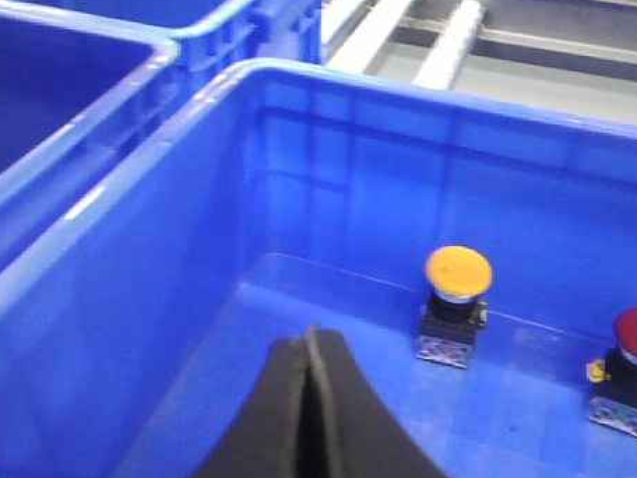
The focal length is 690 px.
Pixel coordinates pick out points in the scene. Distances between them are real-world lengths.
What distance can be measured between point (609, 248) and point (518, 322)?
8.7cm

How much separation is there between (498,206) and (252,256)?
0.184 metres

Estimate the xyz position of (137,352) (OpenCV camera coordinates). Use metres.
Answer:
(-0.100, 0.063, 0.384)

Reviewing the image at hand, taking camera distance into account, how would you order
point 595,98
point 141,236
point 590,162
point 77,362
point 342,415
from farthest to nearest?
1. point 595,98
2. point 590,162
3. point 141,236
4. point 77,362
5. point 342,415

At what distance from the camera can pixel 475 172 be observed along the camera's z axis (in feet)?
1.416

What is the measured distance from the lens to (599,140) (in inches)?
15.44

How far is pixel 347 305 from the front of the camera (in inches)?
19.68

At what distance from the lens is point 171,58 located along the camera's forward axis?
1.462 ft

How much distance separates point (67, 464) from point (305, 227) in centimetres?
23.4

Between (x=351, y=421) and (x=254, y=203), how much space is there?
16.32 inches

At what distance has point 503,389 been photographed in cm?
45.0

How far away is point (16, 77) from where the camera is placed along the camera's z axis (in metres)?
0.512

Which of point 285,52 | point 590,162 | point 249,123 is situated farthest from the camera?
point 285,52

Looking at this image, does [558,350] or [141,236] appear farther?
[558,350]

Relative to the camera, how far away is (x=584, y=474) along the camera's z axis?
0.408 m

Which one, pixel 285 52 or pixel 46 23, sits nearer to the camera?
pixel 46 23

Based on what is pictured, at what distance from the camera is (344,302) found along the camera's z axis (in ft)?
1.647

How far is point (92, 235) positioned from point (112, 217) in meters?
0.016

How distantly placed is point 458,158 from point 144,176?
0.195 meters

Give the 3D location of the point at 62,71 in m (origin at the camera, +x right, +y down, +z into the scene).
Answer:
(-0.188, -0.122, 0.494)

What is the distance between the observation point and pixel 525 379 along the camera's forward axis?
0.456 metres

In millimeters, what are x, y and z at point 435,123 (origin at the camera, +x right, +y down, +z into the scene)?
(71, -71, 421)
